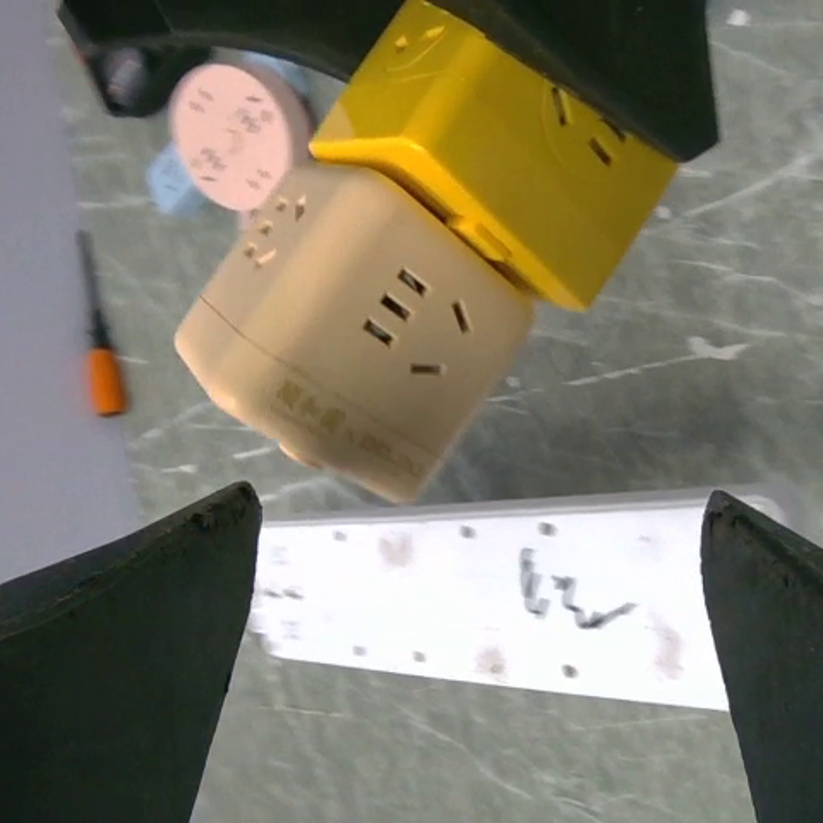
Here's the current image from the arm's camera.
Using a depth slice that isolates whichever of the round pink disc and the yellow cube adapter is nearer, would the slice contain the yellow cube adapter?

yes

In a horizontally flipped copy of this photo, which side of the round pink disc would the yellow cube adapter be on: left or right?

left

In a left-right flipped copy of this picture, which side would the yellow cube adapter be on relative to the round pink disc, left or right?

left

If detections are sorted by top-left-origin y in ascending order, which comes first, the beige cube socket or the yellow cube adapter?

the yellow cube adapter

